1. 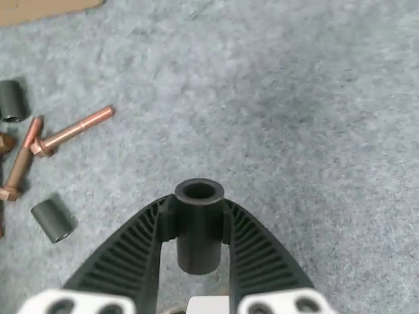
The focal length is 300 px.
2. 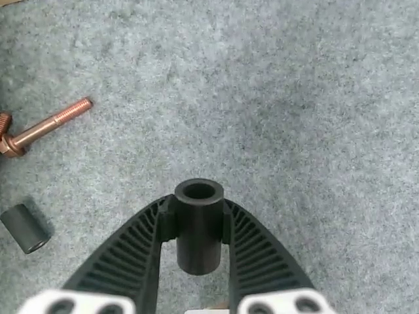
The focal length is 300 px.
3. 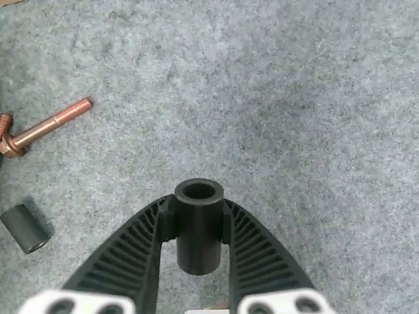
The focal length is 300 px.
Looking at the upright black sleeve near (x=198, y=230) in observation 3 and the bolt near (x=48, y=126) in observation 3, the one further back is the bolt.
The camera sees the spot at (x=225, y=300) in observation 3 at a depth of 21.9 centimeters.
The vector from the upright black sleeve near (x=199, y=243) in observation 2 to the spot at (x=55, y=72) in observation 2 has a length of 19.5 centimeters.
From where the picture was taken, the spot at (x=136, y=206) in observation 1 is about 26.0 centimeters away.
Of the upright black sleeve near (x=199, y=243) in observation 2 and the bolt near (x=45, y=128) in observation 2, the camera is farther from the bolt.
